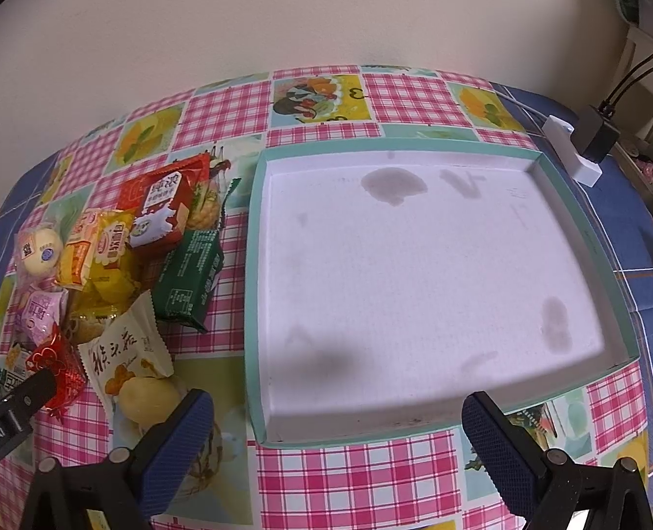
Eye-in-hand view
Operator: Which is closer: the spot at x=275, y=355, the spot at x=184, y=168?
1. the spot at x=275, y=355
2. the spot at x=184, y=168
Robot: 1
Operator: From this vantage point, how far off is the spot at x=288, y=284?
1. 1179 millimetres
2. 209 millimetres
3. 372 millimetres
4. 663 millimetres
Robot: 2
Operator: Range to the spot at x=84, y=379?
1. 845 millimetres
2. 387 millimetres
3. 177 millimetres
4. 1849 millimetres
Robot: 3
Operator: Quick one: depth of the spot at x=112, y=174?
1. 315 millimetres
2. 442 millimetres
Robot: 1
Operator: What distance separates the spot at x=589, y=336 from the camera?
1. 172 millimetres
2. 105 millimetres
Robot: 1
